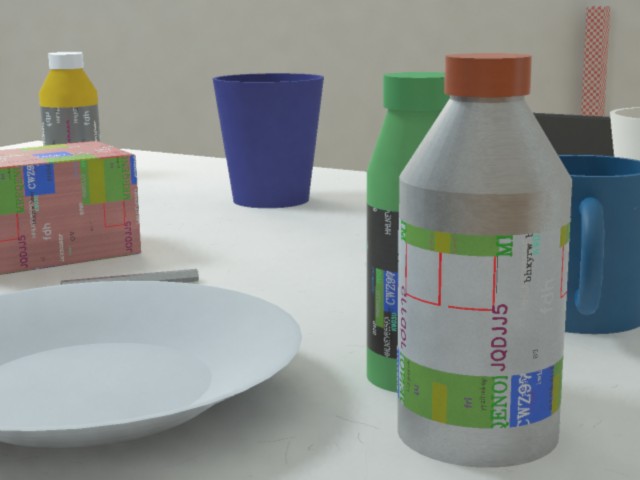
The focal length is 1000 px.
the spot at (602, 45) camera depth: 349.4 cm.
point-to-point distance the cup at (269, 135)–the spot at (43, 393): 38.4 cm.
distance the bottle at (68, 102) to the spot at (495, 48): 279.2 cm.
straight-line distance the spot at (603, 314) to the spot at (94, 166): 32.0 cm.
